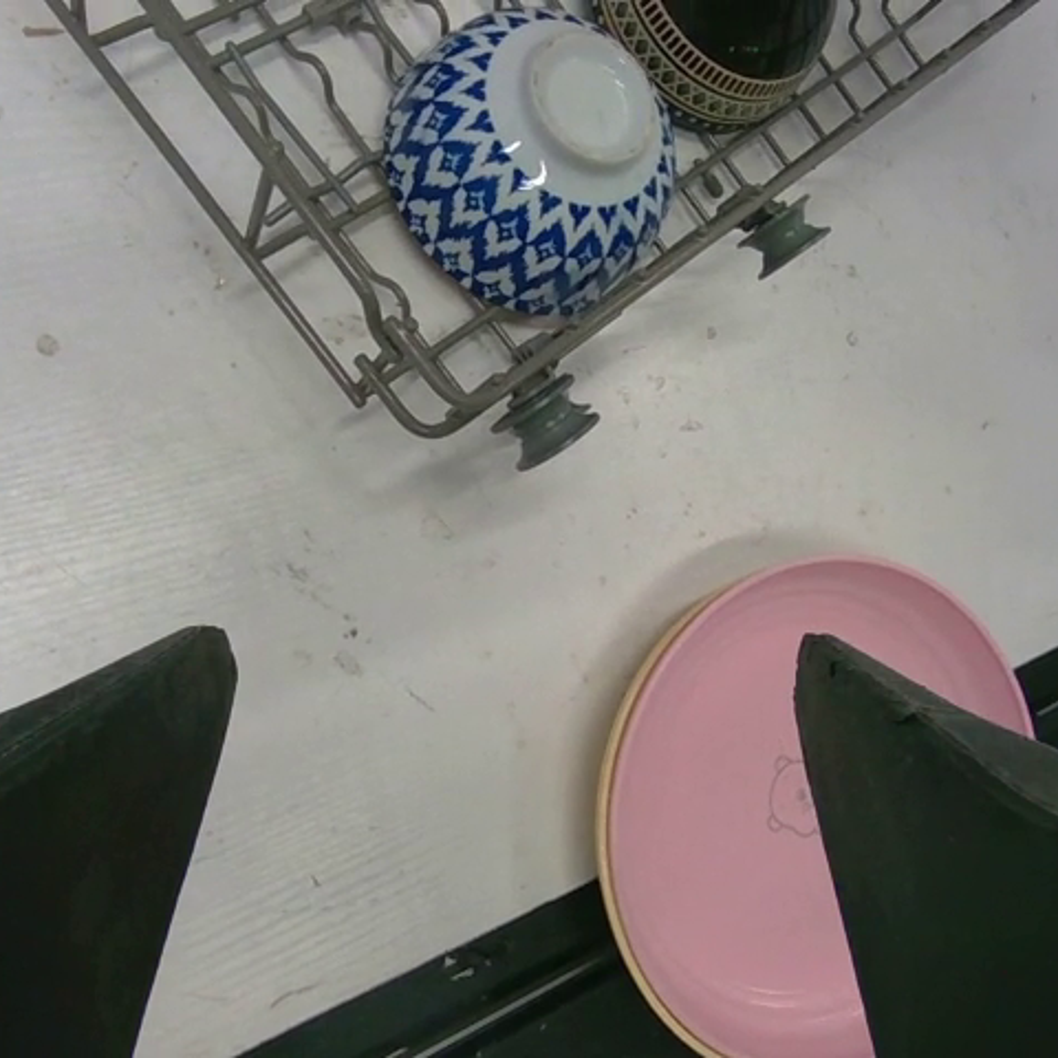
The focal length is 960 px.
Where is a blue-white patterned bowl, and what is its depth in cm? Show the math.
Position in the image: (532, 164)
Opposite edges: (431, 257), (630, 57)
Size in pixels = √((630 - 431)² + (257 - 57)²) = 282 px
Physical size ≈ 10.0 cm
Depth = focal length · physical size / size in pixels = 960 · 10.0 / 282 = 34.0 cm
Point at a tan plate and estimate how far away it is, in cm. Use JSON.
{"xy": [609, 759], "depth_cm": 34.1}
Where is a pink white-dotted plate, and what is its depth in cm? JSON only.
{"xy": [715, 865], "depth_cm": 37.0}
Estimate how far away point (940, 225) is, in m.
0.48
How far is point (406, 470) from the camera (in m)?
0.35
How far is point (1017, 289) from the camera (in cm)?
49.7
